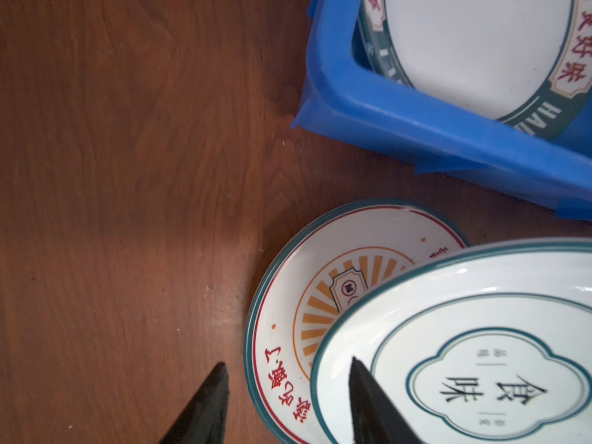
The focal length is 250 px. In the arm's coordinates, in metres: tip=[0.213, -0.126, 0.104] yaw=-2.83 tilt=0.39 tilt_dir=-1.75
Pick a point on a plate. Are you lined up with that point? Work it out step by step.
Plate: pixel (498, 346)
Where the gripper would land: (265, 297)
Offset right in the picture: about 0.106 m
Offset up in the picture: about -0.006 m
Picture right, in the arm's axes = (cos(yaw), sin(yaw)) = (cos(-2.83), sin(-2.83)) = (-0.952, -0.307)
Picture up, in the arm's axes = (-sin(yaw), cos(yaw)) = (0.307, -0.952)
Move = offset right * picture right + offset up * picture up = 0.106 * (-0.952, -0.307) + (-0.006) * (0.307, -0.952) = (-0.103, -0.027) m
New position = tip + move = (0.213, -0.126) + (-0.103, -0.027) = (0.110, -0.153) m
Length of the move = sqrt((-0.103)^2 + (-0.027)^2) = 0.106 m
Lined up (within 0.02 m)? 0.106 >= 0.02, so no
